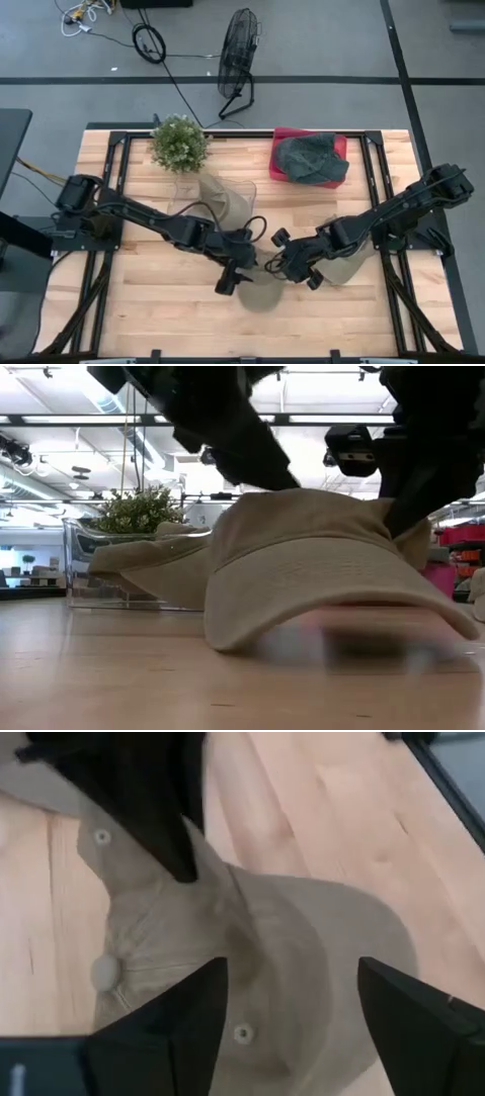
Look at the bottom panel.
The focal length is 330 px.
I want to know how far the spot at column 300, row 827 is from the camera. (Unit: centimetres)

~26.8 cm

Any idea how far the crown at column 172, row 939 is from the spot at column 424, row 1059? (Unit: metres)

~0.117 m

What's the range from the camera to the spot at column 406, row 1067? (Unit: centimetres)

~7.4 cm

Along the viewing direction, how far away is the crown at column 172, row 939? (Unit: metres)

~0.157 m

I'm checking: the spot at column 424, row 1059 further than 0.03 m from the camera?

Yes

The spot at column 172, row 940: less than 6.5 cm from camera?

No

